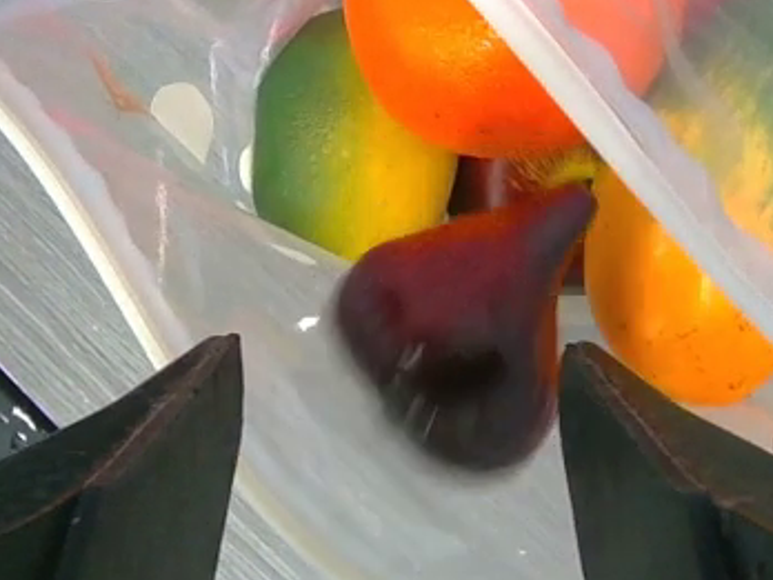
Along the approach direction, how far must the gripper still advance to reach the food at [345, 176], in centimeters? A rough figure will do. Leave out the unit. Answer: 8
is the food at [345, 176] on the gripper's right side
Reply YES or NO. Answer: NO.
